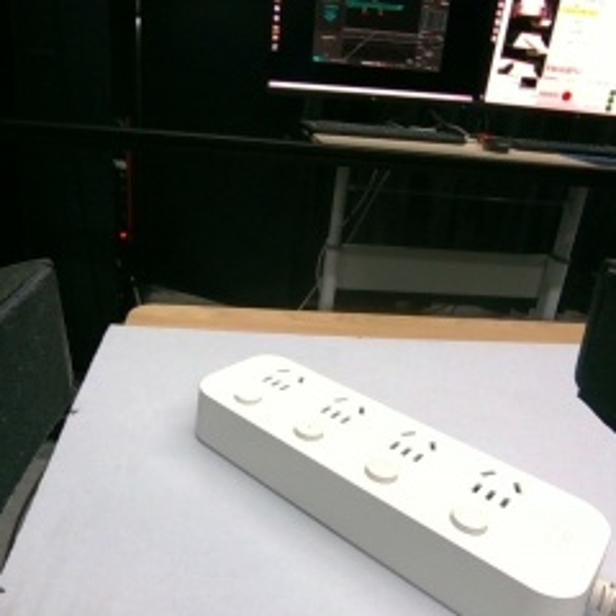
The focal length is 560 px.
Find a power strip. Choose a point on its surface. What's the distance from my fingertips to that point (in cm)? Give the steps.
Where the fingertips would meet: pixel (332, 340), depth ≈ 11.2 cm
Power strip: pixel (399, 494), depth ≈ 23.4 cm
Forward = object depth − fingertip depth = 23.4 − 11.2 = 12.2 cm
Right of the fingertips ≈ 4.0 cm
Down from the fingertips ≈ 7.2 cm
Distance = √(forward² + right² + down²) = √(12.2² + 4.0² + 7.2²) = 14.7 cm
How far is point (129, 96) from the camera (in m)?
1.976
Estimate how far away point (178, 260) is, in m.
2.266
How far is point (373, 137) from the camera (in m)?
1.498
